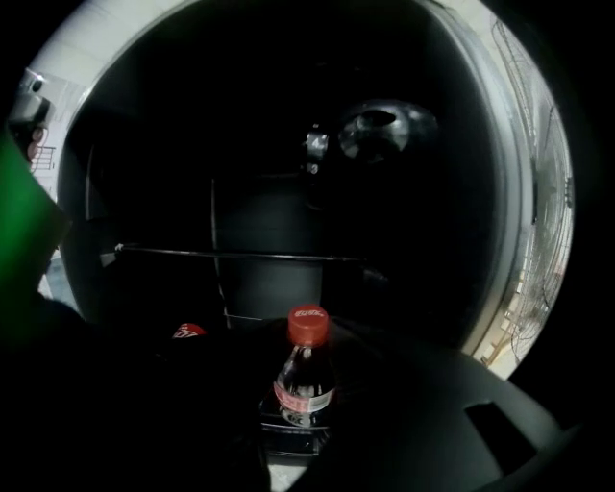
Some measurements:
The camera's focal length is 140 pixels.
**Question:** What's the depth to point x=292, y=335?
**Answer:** 9.6 centimetres.

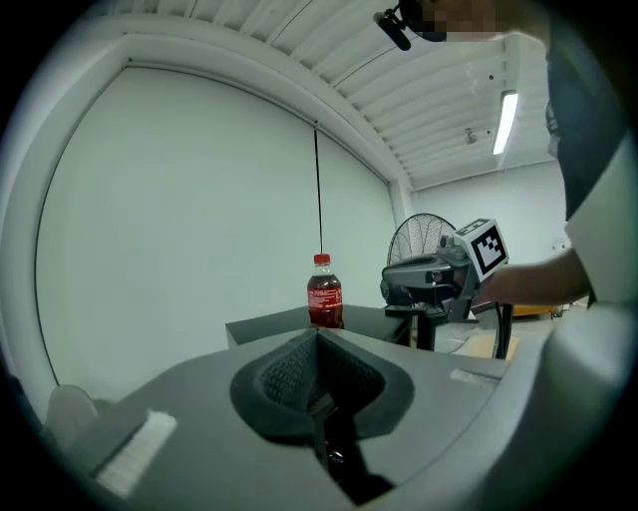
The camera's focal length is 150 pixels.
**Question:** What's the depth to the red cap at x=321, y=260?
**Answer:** 26.1 centimetres.

